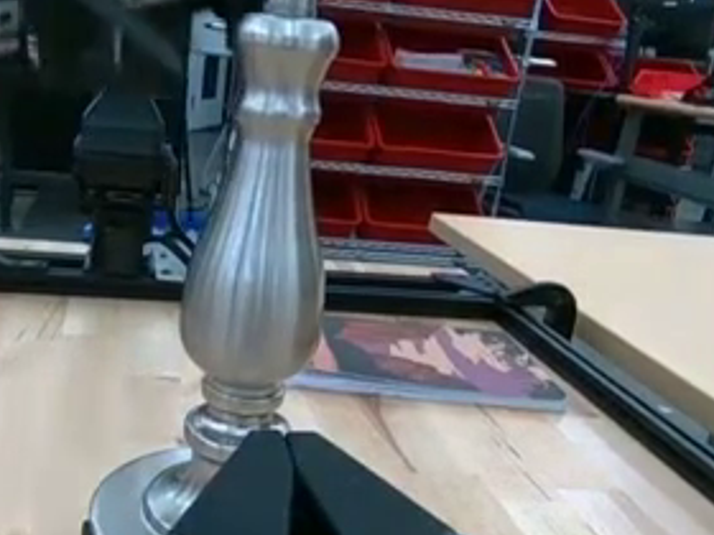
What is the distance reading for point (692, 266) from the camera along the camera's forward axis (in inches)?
44.01

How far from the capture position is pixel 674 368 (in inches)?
28.16

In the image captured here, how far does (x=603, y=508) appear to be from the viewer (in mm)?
502

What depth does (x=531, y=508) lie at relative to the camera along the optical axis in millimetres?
487

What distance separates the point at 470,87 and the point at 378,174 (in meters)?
0.50

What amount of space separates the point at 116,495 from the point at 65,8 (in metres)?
0.22

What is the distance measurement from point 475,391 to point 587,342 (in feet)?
0.74

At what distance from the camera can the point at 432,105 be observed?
360.8 cm

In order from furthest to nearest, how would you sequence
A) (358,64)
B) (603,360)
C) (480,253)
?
(358,64), (480,253), (603,360)

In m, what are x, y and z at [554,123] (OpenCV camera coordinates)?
(0.823, -0.616, 3.825)

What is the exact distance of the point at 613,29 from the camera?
4349 millimetres

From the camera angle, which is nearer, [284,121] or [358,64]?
[284,121]

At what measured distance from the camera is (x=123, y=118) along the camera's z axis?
687 millimetres

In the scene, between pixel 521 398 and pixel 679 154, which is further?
pixel 679 154

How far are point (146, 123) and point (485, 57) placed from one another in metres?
3.11

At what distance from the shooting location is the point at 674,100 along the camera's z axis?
3851 mm

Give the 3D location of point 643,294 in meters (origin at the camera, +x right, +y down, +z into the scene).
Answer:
(0.293, 0.031, 0.935)

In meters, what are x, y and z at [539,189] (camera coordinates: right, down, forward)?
(0.789, -0.343, 3.954)

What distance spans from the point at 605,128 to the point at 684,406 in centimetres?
373.9

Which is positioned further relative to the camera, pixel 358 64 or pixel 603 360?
pixel 358 64

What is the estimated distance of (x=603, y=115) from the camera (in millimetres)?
4226

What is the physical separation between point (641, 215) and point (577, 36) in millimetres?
908

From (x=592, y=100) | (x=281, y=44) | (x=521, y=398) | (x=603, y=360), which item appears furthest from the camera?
(x=592, y=100)
